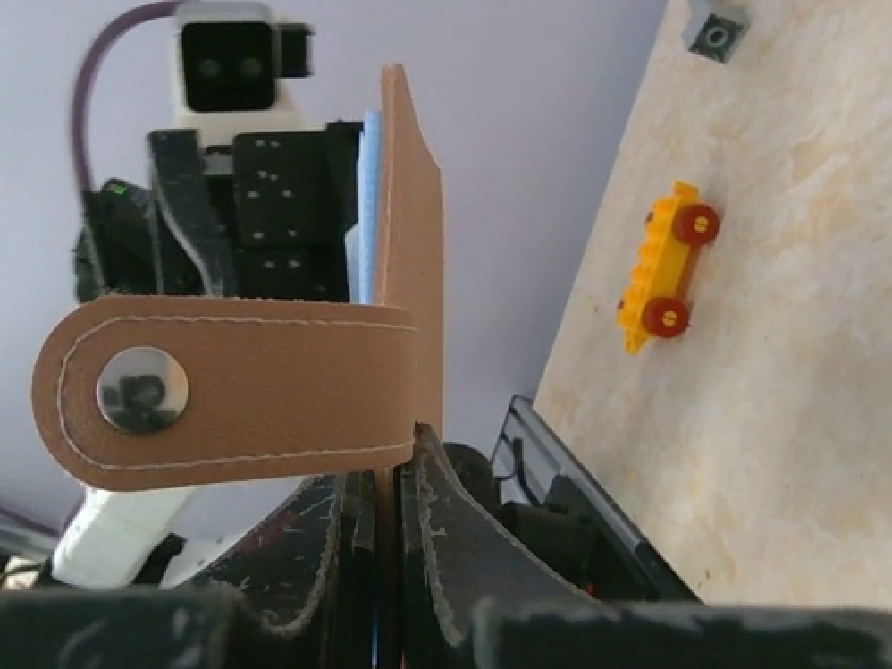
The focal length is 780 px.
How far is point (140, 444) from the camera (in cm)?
8.7
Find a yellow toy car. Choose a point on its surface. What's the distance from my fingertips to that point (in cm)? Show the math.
Where the fingertips would meet: at (389, 437), depth ≈ 14.9 cm
Yellow toy car: at (680, 219), depth ≈ 50.8 cm
Forward = object depth − fingertip depth = 50.8 − 14.9 = 35.9 cm
Right of the fingertips ≈ 18.2 cm
Down from the fingertips ≈ -9.4 cm
Total distance = √(forward² + right² + down²) = √(35.9² + 18.2² + (-9.4)²) = 41.3 cm
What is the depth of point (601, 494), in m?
0.556
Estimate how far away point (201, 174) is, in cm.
30.6
